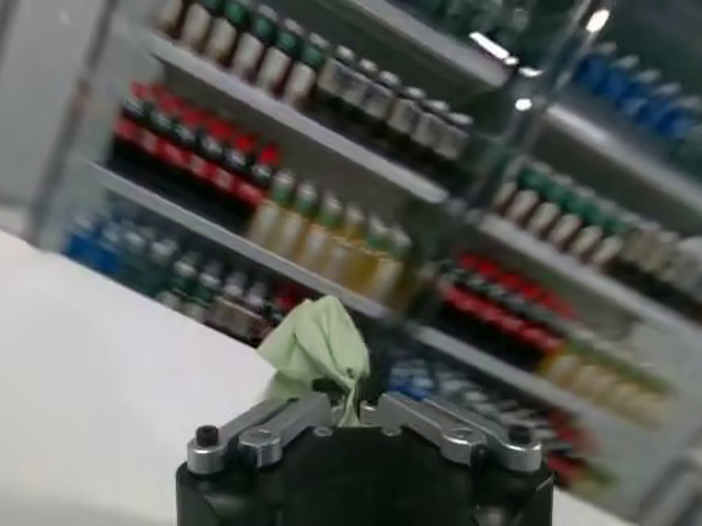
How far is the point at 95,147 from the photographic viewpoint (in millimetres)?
1192

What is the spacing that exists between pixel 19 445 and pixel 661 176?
1.54m

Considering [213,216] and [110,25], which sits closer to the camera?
[110,25]

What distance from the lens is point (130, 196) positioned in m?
1.19

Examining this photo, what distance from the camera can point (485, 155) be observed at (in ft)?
3.92

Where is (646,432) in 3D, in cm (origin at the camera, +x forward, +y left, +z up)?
(153.0, -92.8, -53.3)

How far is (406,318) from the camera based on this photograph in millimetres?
1248

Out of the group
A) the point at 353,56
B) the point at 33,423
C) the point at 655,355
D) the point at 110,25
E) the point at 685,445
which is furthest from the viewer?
the point at 655,355

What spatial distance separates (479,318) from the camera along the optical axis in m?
1.39

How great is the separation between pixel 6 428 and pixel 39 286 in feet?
0.66

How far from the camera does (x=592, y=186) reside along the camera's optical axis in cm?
158.0

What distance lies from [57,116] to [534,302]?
1.78m

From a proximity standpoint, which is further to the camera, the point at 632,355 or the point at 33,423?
the point at 632,355

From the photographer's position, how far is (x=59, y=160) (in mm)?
1091

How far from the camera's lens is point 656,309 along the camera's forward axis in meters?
1.44

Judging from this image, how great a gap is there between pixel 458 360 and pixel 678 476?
677 millimetres

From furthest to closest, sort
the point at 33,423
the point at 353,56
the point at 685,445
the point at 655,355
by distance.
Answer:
1. the point at 655,355
2. the point at 685,445
3. the point at 353,56
4. the point at 33,423

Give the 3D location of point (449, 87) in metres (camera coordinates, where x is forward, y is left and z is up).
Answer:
(1.460, -0.296, 0.530)

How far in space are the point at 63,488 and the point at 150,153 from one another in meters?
1.04

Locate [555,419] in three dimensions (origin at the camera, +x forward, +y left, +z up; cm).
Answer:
(159.9, -67.5, -51.9)

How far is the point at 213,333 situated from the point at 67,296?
0.17 metres

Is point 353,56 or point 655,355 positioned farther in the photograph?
point 655,355

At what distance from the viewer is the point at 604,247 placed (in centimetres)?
140.5
